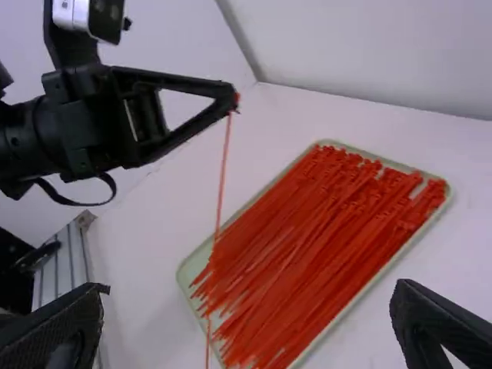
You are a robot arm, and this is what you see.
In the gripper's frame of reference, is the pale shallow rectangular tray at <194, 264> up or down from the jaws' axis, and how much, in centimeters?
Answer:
27.2 cm down
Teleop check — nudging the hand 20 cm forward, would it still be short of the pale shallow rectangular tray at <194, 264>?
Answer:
yes
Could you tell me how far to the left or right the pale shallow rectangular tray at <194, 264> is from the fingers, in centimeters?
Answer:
9.3 cm to the left
